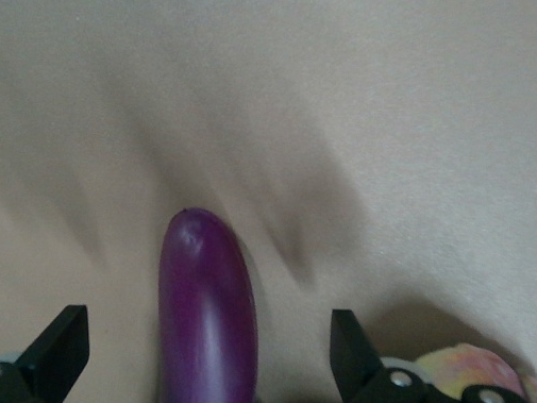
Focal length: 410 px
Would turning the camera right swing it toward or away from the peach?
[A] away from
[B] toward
B
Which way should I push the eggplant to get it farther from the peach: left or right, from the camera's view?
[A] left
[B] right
A
